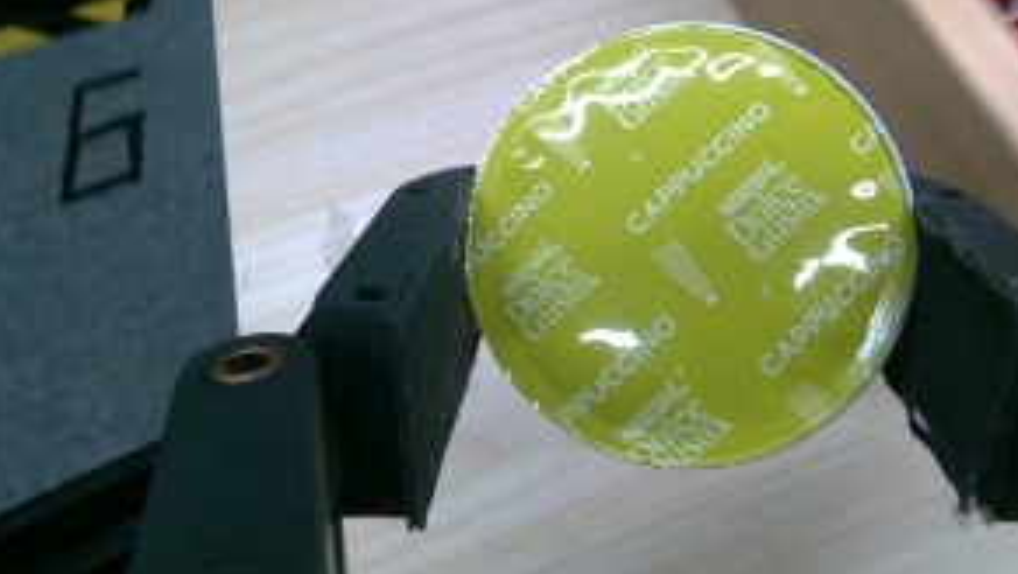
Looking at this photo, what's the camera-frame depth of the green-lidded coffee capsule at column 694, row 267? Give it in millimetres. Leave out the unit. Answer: 85
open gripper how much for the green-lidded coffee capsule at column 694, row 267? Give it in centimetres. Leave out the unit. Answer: 5
